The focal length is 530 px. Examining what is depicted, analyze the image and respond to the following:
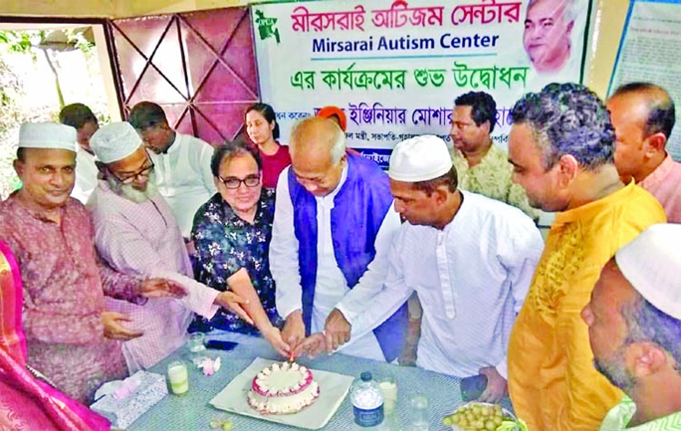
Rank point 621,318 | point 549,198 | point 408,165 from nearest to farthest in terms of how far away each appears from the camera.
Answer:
point 621,318, point 549,198, point 408,165

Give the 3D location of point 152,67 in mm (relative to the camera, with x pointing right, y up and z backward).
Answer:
(-621, 490, -1755)

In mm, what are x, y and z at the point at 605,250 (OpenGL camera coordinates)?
(527, -69, -1054)

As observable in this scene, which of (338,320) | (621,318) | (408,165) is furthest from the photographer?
(338,320)

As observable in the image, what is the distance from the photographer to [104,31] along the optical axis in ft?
5.85

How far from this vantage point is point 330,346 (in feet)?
5.49

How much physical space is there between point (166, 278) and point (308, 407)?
2.10 feet

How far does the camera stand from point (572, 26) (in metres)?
1.26

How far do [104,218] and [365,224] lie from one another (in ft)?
2.74

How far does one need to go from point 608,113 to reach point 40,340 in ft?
5.50

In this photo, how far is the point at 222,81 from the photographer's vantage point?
5.55 feet

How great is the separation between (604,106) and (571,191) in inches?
8.2

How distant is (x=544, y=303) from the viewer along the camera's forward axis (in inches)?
48.3

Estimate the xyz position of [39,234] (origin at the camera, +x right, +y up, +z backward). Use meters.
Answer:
(-0.89, -0.06, -1.58)

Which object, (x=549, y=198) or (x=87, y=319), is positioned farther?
(x=87, y=319)

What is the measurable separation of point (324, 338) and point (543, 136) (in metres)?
0.93

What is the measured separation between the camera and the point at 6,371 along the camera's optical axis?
146 cm

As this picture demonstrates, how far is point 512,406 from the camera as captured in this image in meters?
1.38

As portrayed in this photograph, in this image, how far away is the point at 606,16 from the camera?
4.02 ft

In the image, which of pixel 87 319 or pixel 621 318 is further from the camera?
pixel 87 319

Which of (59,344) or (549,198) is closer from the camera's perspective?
(549,198)

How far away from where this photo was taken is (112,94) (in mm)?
1764

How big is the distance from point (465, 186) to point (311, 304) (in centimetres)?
62
